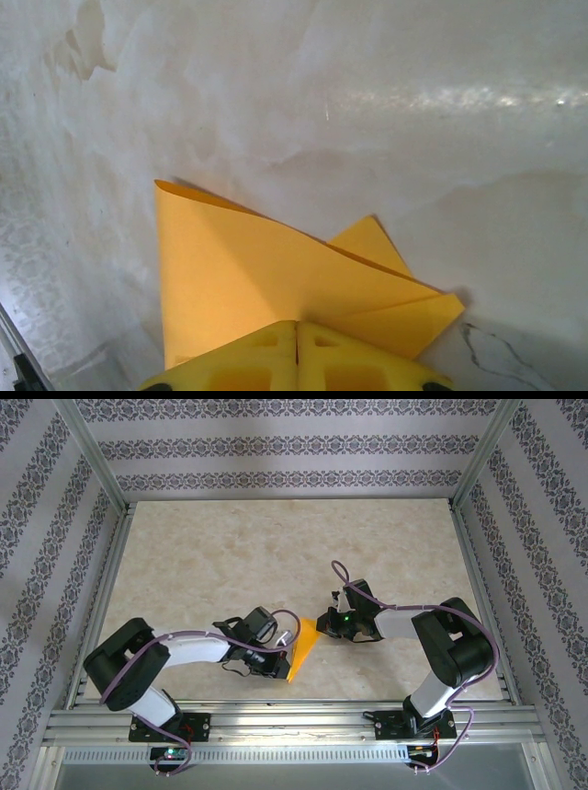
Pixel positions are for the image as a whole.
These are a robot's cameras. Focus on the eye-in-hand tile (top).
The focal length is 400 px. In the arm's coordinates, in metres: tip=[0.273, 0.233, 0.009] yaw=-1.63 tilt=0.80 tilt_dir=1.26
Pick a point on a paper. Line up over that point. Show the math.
Paper: at (244, 269)
Going straight down, the gripper lands at: (302, 337)
Offset right in the image ≈ -0.017 m
Offset up in the image ≈ 0.013 m
Image right, in the arm's axes = (cos(yaw), sin(yaw)) = (cos(-1.63), sin(-1.63)) = (-0.059, -0.998)
Image up, in the arm's axes = (-sin(yaw), cos(yaw)) = (0.998, -0.059)
Move = offset right * image right + offset up * image up = -0.017 * (-0.059, -0.998) + 0.013 * (0.998, -0.059) = (0.014, 0.016) m
Target = tip + move = (0.273, 0.233) + (0.014, 0.016) = (0.287, 0.249) m
Length of the move = sqrt(0.014^2 + 0.016^2) = 0.021 m
Lined up before moving (within 0.02 m)? 0.021 >= 0.02, so no
